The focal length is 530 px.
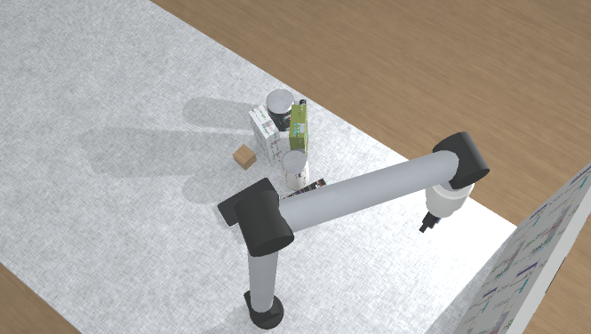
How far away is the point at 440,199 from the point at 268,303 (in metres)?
0.412

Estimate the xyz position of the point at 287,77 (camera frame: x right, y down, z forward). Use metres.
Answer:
(-0.037, -0.420, 2.503)

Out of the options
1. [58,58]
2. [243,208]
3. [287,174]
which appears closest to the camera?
[243,208]

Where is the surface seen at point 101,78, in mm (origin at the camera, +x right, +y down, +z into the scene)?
(-569, -260, 1572)

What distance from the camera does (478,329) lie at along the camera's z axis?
0.982 m

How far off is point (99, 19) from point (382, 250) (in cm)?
111.4

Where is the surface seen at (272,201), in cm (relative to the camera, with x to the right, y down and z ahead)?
(-3.0, 4.4, 68.8)

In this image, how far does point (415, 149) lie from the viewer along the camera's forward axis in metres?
2.323

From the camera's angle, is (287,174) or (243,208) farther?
(287,174)

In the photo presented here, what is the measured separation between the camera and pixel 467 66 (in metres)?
2.480

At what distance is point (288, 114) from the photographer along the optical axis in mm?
1389

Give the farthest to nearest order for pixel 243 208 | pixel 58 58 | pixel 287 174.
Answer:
pixel 58 58, pixel 287 174, pixel 243 208

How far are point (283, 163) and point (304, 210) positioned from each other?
2.004 ft

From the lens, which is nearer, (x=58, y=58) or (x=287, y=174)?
(x=287, y=174)

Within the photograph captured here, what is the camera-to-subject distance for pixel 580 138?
230.6 centimetres

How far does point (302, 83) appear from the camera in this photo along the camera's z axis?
8.155ft

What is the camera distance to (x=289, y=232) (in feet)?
2.220

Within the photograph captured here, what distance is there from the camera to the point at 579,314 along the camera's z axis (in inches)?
79.23

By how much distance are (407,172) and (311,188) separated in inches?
22.96

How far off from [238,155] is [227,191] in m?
0.102

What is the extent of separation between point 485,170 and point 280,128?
0.746 meters

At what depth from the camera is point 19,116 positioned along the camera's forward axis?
153.4 centimetres
